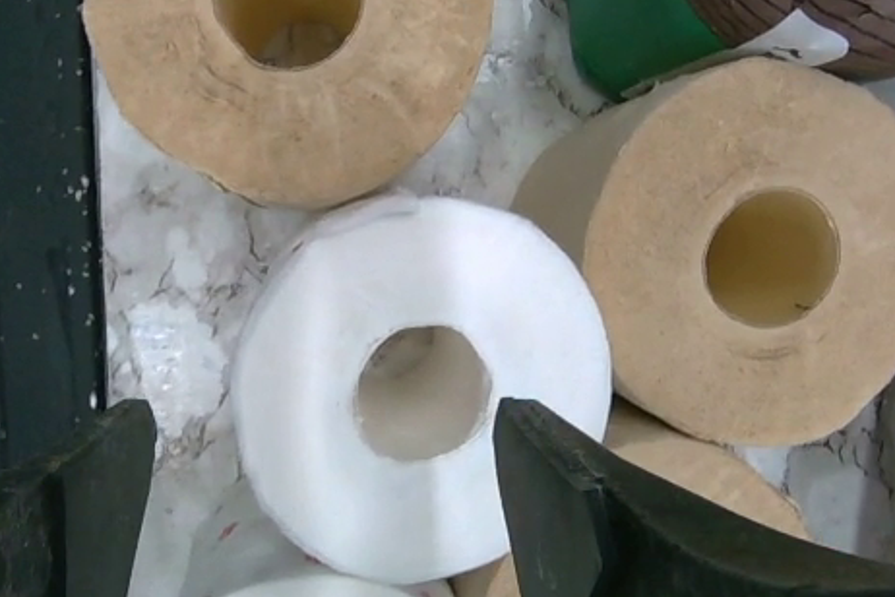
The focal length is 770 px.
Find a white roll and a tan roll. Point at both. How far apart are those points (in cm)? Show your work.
White roll: pixel (413, 313), depth ~ 21.0 cm
Tan roll: pixel (287, 2), depth ~ 26.6 cm
Gap across the image ~ 11.6 cm
Depth gap = 26.6 - 21.0 = 5.6 cm
Total distance = sqrt(gap across the image**2 + depth gap**2) = sqrt(11.6**2 + 5.6**2) = 12.9 cm
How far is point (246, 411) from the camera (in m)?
0.211
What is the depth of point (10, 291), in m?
0.319
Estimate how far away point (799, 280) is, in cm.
23.2
